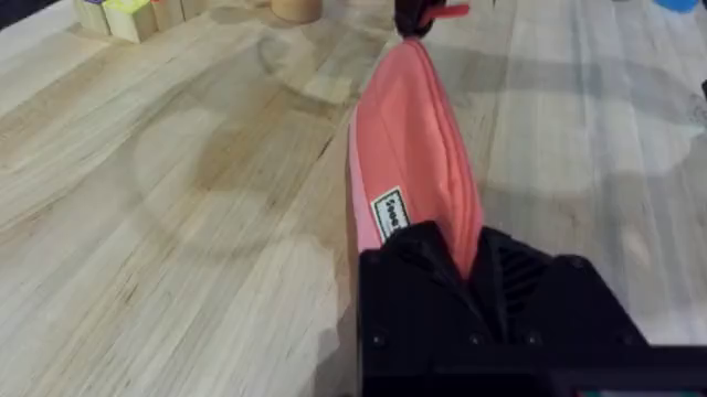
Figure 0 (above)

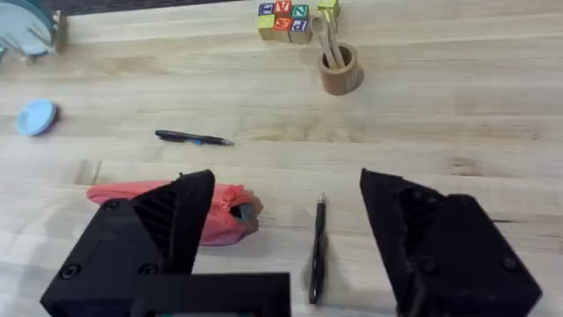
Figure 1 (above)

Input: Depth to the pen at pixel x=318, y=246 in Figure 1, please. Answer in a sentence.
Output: In camera coordinates, the pen at pixel x=318, y=246 in Figure 1 has a depth of 42.5 centimetres.
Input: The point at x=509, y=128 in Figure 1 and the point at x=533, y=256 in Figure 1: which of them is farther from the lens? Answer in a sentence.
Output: Of the point at x=509, y=128 in Figure 1 and the point at x=533, y=256 in Figure 1, the more remote from the camera is the point at x=509, y=128 in Figure 1.
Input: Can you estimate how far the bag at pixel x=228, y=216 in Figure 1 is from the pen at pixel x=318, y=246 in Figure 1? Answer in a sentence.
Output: The vector from the pen at pixel x=318, y=246 in Figure 1 to the bag at pixel x=228, y=216 in Figure 1 has a length of 12.5 centimetres.
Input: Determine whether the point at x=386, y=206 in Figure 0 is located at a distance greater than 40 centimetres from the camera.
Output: No
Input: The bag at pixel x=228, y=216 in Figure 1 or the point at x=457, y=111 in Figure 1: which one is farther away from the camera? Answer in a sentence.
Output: Checking the bag at pixel x=228, y=216 in Figure 1 against the point at x=457, y=111 in Figure 1, the farther from the camera turns out to be the point at x=457, y=111 in Figure 1.
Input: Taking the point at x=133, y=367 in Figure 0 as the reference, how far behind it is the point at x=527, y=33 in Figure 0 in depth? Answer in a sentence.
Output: Behind the point at x=133, y=367 in Figure 0, at a greater camera distance, sits the point at x=527, y=33 in Figure 0, by 30.9 centimetres.
